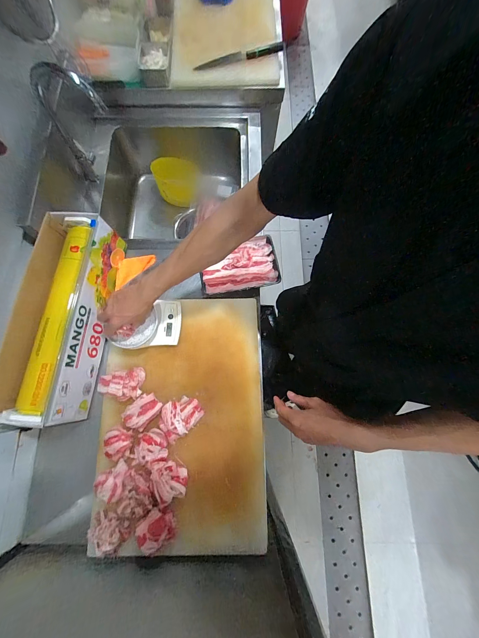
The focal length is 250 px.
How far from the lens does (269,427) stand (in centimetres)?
139.2

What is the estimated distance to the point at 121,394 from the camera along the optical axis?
1.893 ft

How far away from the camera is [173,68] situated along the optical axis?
2.936ft

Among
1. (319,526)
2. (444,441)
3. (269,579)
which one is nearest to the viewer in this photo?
(444,441)

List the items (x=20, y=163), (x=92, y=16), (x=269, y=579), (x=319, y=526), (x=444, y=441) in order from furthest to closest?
(x=319, y=526), (x=92, y=16), (x=20, y=163), (x=269, y=579), (x=444, y=441)

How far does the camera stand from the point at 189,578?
1.658ft

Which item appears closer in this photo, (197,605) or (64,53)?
(197,605)

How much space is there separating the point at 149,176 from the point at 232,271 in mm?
803

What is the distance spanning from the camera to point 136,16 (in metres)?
0.959

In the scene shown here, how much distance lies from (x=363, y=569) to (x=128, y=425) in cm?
143.9

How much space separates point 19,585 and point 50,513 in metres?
0.113

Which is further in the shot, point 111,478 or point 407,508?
point 407,508

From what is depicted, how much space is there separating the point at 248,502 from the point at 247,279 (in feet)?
1.805

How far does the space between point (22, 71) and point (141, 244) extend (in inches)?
22.00

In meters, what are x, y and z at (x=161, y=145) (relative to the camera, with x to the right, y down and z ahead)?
(-0.342, -0.748, 1.073)

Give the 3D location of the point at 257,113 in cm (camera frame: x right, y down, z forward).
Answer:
(6.3, -78.3, 96.2)

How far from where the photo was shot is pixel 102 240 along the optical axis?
62.2 cm

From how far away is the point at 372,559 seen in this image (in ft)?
4.153

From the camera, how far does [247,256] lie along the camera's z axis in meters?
0.727

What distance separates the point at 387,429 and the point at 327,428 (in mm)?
91

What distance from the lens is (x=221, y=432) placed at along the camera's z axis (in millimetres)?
596

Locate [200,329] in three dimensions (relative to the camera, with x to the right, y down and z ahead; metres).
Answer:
(-0.109, 0.031, 0.666)

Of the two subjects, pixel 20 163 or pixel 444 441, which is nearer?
pixel 444 441
